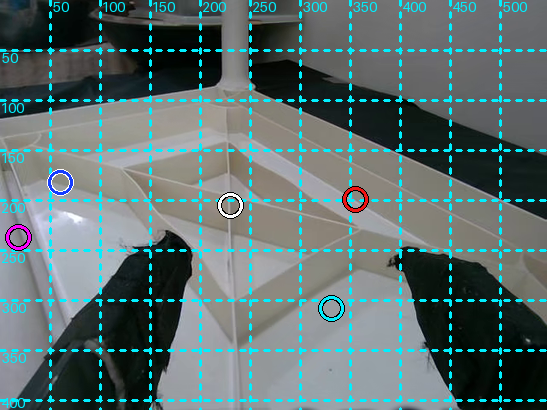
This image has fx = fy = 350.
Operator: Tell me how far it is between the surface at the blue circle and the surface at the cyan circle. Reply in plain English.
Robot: My estimate is 24.9 centimetres.
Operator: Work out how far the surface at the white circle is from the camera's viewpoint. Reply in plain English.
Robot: That's 25.6 centimetres.
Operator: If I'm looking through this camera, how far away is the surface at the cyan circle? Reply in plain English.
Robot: Close to 20.6 centimetres.
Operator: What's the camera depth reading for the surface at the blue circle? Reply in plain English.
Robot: Roughly 29.5 centimetres from the viewpoint.
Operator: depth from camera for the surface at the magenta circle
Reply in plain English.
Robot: The surface at the magenta circle sits about 21.7 centimetres away.
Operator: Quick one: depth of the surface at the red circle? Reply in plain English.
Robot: Its depth is about 30.9 centimetres.
